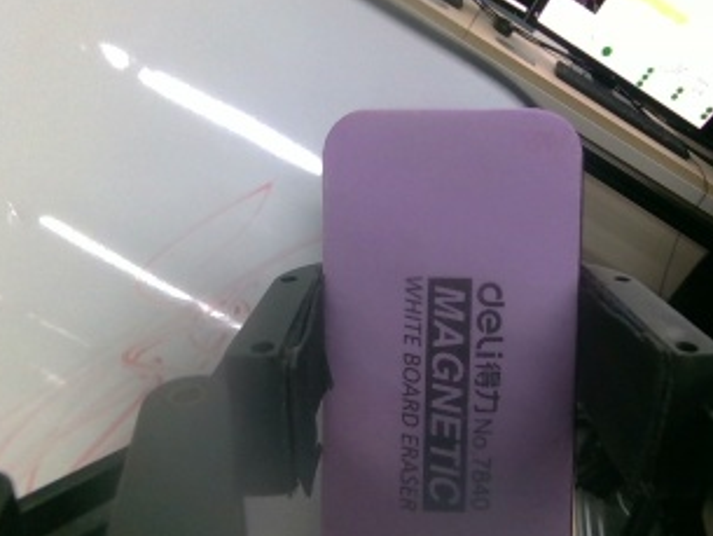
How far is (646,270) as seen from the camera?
1.38 metres

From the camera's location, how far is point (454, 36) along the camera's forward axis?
3.920 feet

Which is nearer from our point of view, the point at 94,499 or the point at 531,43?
the point at 94,499

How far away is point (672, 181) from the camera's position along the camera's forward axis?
1.21 metres

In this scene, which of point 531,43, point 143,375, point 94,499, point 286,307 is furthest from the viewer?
point 531,43

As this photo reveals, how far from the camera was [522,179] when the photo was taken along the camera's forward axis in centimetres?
8.6

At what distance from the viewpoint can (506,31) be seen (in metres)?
1.31

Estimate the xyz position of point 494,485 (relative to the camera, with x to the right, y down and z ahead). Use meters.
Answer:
(0.024, 0.038, 0.087)

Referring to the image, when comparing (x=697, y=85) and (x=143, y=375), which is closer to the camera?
(x=143, y=375)

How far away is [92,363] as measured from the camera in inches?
5.27

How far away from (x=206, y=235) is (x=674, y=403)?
113 millimetres

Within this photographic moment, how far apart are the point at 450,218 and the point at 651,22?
4.929ft

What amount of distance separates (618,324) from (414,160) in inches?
1.68

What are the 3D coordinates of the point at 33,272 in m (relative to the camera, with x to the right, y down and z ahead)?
(-0.080, 0.001, 0.134)

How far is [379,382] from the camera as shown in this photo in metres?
0.09

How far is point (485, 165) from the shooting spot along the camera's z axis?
0.284 ft

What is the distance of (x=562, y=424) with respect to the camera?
85 mm

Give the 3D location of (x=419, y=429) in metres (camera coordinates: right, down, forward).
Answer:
(0.011, 0.028, 0.089)

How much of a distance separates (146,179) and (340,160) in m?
0.07

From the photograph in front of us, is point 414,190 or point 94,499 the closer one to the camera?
point 94,499

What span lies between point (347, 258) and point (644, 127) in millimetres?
1426

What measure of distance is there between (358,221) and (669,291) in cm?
157.2

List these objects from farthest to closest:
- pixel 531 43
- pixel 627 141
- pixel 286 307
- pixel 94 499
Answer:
1. pixel 531 43
2. pixel 627 141
3. pixel 286 307
4. pixel 94 499
